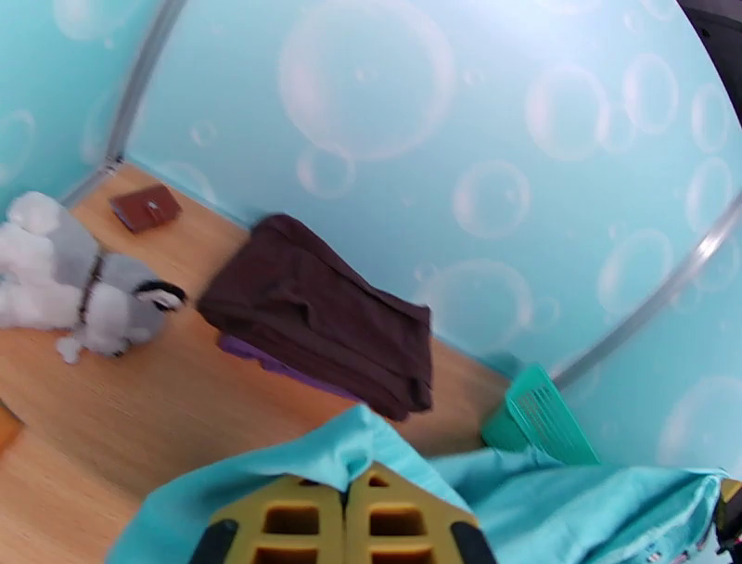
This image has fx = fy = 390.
| the wallet located at 147,208 distance from lens | 54.1cm |
| Distance (the purple cloth located at 230,343, the wallet located at 147,208) | 25.9cm |
| line length the dark garment located at 287,296 to the plush toy located at 63,283 | 29.0cm |
| greater camera distance (the purple cloth, the plush toy) | the purple cloth |
